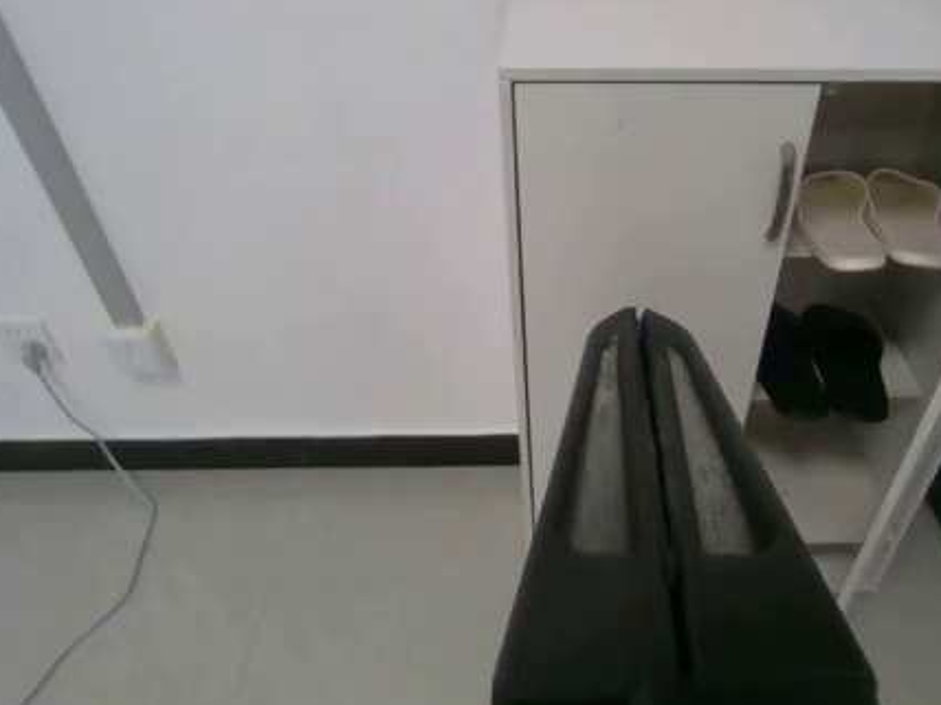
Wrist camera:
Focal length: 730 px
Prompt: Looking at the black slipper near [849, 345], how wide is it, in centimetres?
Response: 8.9 centimetres.

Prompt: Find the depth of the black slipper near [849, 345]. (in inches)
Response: 38.3 inches.

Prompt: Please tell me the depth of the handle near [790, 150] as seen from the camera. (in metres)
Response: 0.624 metres.

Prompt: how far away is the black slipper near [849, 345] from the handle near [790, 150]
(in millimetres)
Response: 424 millimetres.

